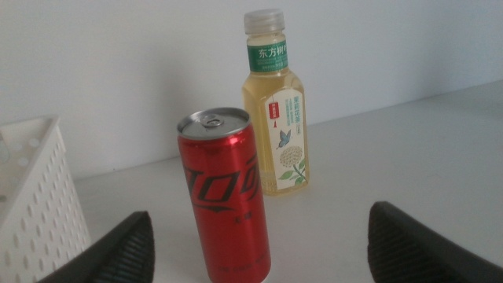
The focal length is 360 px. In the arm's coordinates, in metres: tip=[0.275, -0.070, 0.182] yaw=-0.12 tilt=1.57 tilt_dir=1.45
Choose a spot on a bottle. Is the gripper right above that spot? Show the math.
Bottle: pixel (273, 89)
Spot straight below the gripper: below the picture
Error right in the picture ≈ 0.018 m
Error up in the picture ≈ 0.253 m
Picture right, in the arm's axes = (cos(yaw), sin(yaw)) = (cos(-0.12), sin(-0.12)) = (0.993, -0.120)
Picture up, in the arm's axes = (-sin(yaw), cos(yaw)) = (0.120, 0.993)
Move = error right * picture right + error up * picture up = 0.018 * (0.993, -0.120) + 0.253 * (0.120, 0.993) = (0.048, 0.249) m
Goal = tip + move = (0.275, -0.070) + (0.048, 0.249) = (0.323, 0.179) m
Length of the move = sqrt(0.048^2 + 0.249^2) = 0.254 m
Lined up (within 0.02 m)? 0.254 >= 0.02, so no
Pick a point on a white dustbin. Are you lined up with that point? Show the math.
White dustbin: pixel (44, 234)
Spot straight below the gripper: below the picture
Error right in the picture ≈ -0.145 m
Error up in the picture ≈ 0.096 m
Picture right, in the arm's axes = (cos(yaw), sin(yaw)) = (cos(-0.12), sin(-0.12)) = (0.993, -0.120)
Picture up, in the arm's axes = (-sin(yaw), cos(yaw)) = (0.120, 0.993)
Move = error right * picture right + error up * picture up = -0.145 * (0.993, -0.120) + 0.096 * (0.120, 0.993) = (-0.132, 0.113) m
Goal = tip + move = (0.275, -0.070) + (-0.132, 0.113) = (0.143, 0.043) m
Length of the move = sqrt((-0.132)^2 + 0.113^2) = 0.174 m
Lined up (within 0.02 m)? 0.174 >= 0.02, so no
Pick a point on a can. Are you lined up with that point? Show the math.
Can: pixel (217, 148)
Spot straight below the gripper: below the picture
Error right in the picture ≈ -0.028 m
Error up in the picture ≈ 0.116 m
Picture right, in the arm's axes = (cos(yaw), sin(yaw)) = (cos(-0.12), sin(-0.12)) = (0.993, -0.120)
Picture up, in the arm's axes = (-sin(yaw), cos(yaw)) = (0.120, 0.993)
Move = error right * picture right + error up * picture up = -0.028 * (0.993, -0.120) + 0.116 * (0.120, 0.993) = (-0.014, 0.119) m
Goal = tip + move = (0.275, -0.070) + (-0.014, 0.119) = (0.261, 0.049) m
Length of the move = sqrt((-0.014)^2 + 0.119^2) = 0.120 m
Lined up (within 0.02 m)? 0.120 >= 0.02, so no
